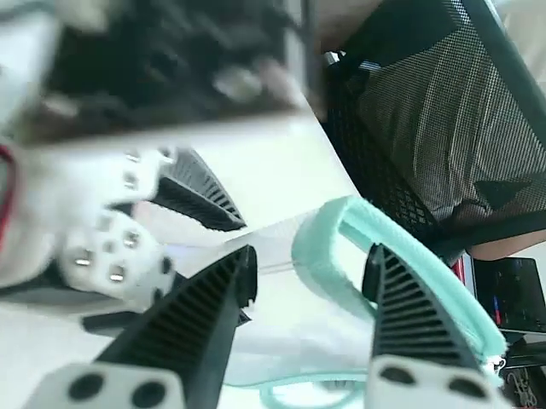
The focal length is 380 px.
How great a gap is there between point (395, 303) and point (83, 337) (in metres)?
0.215

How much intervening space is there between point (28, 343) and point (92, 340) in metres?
0.035

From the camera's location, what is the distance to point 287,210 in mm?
377

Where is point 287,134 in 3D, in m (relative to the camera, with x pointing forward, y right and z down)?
(0.414, 0.005, -0.076)

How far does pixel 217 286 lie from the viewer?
0.112 m

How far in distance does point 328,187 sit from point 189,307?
0.334 metres

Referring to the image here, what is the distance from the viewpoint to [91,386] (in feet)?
0.245

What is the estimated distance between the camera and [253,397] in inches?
11.68

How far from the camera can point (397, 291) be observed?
0.341 ft

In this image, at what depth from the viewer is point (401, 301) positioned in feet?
0.331

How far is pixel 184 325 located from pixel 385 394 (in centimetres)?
5.1

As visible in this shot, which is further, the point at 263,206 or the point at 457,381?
the point at 263,206

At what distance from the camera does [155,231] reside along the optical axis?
0.291 m

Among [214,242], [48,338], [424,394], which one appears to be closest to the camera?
[424,394]

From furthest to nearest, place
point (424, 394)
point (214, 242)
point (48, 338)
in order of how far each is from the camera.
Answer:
1. point (214, 242)
2. point (48, 338)
3. point (424, 394)

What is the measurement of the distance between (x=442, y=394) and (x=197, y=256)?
0.832ft

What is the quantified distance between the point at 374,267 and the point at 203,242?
8.60 inches

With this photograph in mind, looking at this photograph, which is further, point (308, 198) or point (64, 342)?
point (308, 198)

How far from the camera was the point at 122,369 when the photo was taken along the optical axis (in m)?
0.078

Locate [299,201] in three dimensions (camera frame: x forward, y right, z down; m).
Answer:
(0.391, 0.018, -0.003)

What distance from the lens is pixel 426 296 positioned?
100 mm

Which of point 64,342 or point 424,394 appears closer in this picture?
point 424,394

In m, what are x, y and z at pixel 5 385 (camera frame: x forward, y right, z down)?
(0.209, -0.152, 0.100)
